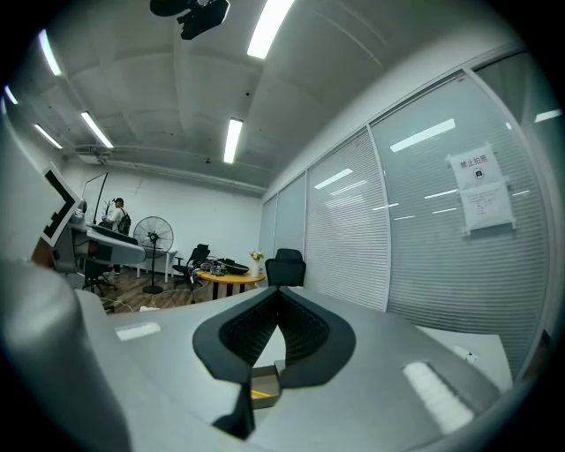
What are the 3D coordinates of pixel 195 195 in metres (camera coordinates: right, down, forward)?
(-2.334, -0.750, 3.239)

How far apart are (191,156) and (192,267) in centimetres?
320.4

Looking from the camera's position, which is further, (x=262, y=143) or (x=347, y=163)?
(x=262, y=143)

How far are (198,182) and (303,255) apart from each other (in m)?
3.455

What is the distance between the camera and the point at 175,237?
9.457 feet

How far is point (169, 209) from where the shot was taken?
9.548 feet

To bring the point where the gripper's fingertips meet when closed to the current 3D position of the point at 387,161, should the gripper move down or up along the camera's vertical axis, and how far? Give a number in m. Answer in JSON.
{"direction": "up", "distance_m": 0.544}

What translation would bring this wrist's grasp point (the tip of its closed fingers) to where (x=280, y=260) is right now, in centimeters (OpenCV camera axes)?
(-0.8, 38.1, 140.0)

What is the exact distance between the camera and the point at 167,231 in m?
2.117

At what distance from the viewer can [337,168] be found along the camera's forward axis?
1.369 metres

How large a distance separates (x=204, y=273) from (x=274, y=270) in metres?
0.815

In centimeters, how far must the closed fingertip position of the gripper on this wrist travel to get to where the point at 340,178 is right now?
146.4

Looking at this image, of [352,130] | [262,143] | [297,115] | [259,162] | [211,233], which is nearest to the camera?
[352,130]

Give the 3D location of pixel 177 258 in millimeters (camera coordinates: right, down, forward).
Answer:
(-2266, 767, 2455)

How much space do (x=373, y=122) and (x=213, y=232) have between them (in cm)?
371.1

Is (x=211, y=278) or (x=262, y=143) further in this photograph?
(x=262, y=143)

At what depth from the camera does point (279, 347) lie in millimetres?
406

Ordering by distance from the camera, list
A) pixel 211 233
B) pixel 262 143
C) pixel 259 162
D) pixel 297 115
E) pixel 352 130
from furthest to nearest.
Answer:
pixel 259 162 > pixel 211 233 > pixel 262 143 > pixel 297 115 > pixel 352 130

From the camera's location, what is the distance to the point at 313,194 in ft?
5.598

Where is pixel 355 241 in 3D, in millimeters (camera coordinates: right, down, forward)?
(637, 158, 1067)

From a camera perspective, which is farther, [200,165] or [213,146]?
[200,165]

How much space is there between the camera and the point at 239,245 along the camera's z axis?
3409 millimetres

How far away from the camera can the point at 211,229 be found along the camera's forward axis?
3.253 meters

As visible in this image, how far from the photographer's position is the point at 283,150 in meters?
2.897

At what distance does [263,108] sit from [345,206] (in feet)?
7.451

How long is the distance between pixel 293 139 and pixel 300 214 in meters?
1.707

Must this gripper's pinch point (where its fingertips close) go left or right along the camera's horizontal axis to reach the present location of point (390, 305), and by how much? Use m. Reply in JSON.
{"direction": "right", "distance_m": 0.761}
